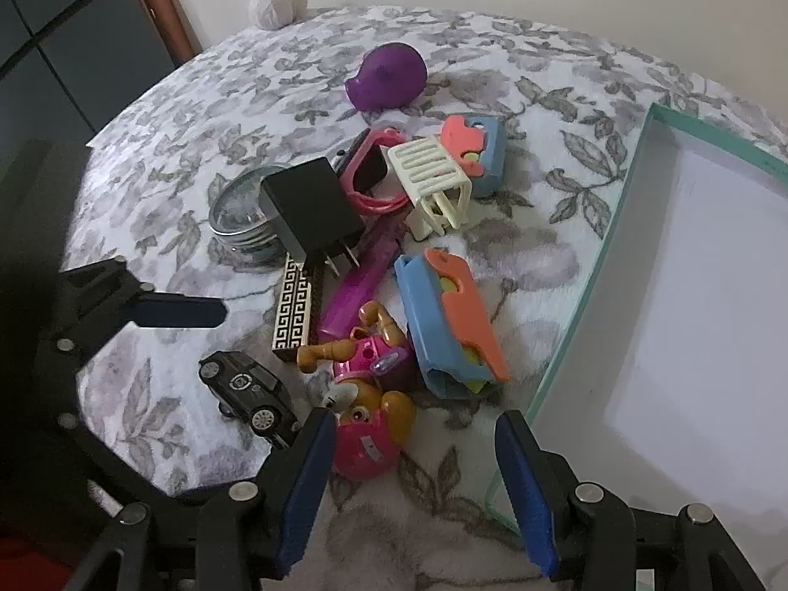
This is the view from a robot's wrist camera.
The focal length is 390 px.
<question>Pushing the blue-and-orange toy @ <450, 324> in a straight line until it touches the black toy car: which way does the blue-and-orange toy @ <450, 324> travel in the camera's view, right or left?
(A) right
(B) left</question>
<answer>(B)</answer>
<question>To guard the black toy car against a sideways collision with the blue-and-orange toy @ <450, 324>, on which side of the black toy car should a bumper go, left or right?
(A) left
(B) right</question>
<answer>(B)</answer>
<question>Would a student be correct in claiming the camera is closer to the black toy car than to the purple toy @ <389, 76>?
(A) yes
(B) no</question>
<answer>(A)</answer>
<question>Suppose the photo fades out column by column, beginning on the right. Is the teal-rimmed white tray @ <734, 342> gone before the middle of the picture?
(A) no
(B) yes</question>
<answer>(B)</answer>
<question>If the photo were a map with north at the top, would the black charger be south of the purple toy @ <389, 76>?
(A) no
(B) yes</question>
<answer>(B)</answer>
